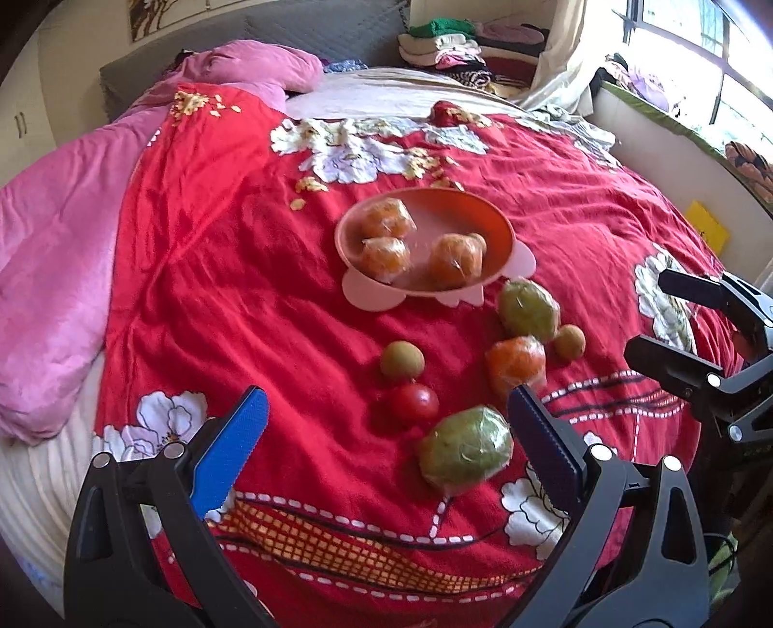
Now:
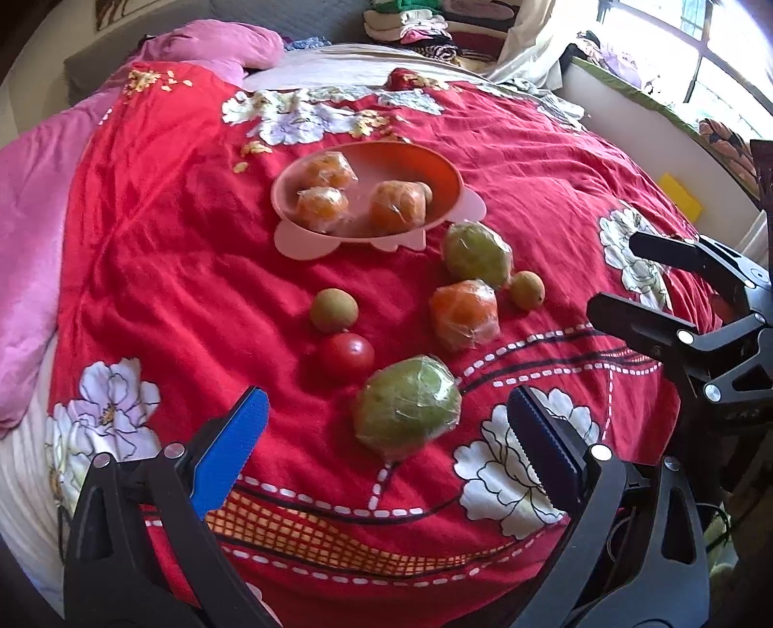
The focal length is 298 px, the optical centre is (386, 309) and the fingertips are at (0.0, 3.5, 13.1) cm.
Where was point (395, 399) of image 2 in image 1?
[461, 445]
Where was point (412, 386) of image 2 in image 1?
[476, 434]
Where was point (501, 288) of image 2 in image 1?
[548, 341]
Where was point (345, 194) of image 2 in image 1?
[406, 244]
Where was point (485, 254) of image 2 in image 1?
[537, 313]
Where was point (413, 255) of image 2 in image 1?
[471, 309]
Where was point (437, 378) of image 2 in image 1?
[496, 426]
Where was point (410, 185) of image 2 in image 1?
[469, 240]
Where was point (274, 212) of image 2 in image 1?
[339, 258]
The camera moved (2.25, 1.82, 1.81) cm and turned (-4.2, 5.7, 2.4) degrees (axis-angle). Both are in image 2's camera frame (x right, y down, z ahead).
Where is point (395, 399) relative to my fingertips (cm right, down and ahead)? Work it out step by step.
Match in image 1: (461, 445)
Lens distortion: too large to triangulate
Depth ≈ 12.5 cm
Right of the camera = (x − centre x) × depth ÷ focal length = (395 − 386) × 12.5 ÷ 298 = 0.4 cm
Down from the camera = (y − centre y) × depth ÷ focal length = (399 − 309) × 12.5 ÷ 298 = 3.8 cm
From the fingertips = (right, down, depth) − fingertips = (0.4, 3.8, 12.5) − (0.0, 3.5, 13.1) = (0.4, 0.3, -0.6) cm
Is that point where the fingertips would close? yes
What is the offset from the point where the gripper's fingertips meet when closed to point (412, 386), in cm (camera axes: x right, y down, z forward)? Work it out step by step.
Match in image 1: (476, 434)
Lens distortion: too large to triangulate
Depth ≈ 12.8 cm
Right of the camera = (x − centre x) × depth ÷ focal length = (412 − 386) × 12.8 ÷ 298 = 1.1 cm
Down from the camera = (y − centre y) × depth ÷ focal length = (386 − 309) × 12.8 ÷ 298 = 3.3 cm
From the fingertips = (right, down, depth) − fingertips = (1.1, 3.3, 12.8) − (0.0, 3.5, 13.1) = (1.1, -0.2, -0.3) cm
Is that point where the fingertips would close? yes
